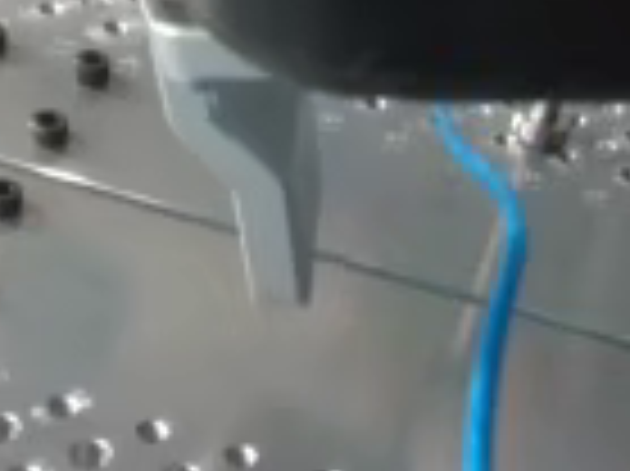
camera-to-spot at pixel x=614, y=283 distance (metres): 0.367
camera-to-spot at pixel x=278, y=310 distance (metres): 0.340
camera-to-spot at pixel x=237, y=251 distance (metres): 0.353
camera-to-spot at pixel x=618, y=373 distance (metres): 0.342
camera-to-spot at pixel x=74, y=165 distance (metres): 0.367
